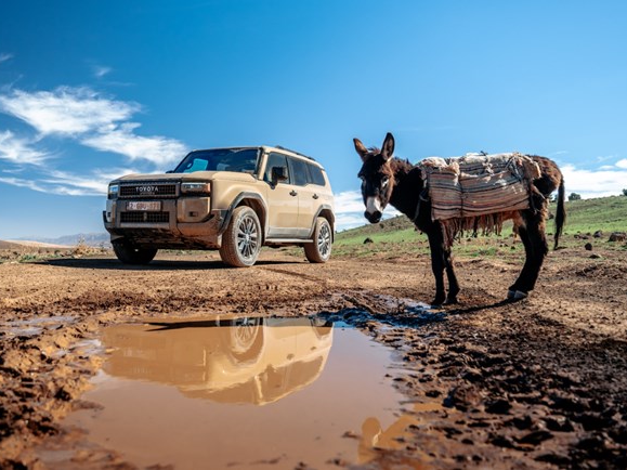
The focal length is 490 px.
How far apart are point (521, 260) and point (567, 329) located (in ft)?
26.9

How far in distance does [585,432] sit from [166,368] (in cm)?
222

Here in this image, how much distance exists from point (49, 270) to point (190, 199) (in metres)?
2.43

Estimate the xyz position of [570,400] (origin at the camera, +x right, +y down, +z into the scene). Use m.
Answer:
(1.21, 0.78, 2.31)

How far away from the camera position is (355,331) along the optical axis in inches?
163

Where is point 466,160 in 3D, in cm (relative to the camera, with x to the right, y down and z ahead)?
(176, -85, 567)

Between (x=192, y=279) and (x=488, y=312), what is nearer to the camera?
(x=488, y=312)

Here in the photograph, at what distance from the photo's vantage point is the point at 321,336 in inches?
156

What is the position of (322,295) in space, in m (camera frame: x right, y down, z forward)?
(0.11, 0.76, 6.23)

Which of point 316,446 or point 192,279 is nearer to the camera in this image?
point 316,446

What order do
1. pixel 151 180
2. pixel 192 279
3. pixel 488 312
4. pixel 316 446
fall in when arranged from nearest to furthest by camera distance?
pixel 316 446, pixel 488 312, pixel 192 279, pixel 151 180

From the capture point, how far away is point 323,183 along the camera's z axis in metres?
11.8

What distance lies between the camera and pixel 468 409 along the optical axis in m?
2.28

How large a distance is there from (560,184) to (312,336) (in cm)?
383

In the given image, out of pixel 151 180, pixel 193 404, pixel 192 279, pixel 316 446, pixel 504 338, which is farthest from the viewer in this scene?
pixel 151 180

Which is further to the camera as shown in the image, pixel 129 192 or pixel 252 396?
pixel 129 192

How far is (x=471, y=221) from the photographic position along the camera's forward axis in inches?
221

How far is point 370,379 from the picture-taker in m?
2.80

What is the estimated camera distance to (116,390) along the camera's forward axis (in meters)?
2.57

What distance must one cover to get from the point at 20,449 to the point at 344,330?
2.71 m

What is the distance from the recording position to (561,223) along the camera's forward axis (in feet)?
20.6

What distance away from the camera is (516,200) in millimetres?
5475

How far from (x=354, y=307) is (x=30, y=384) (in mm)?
3392
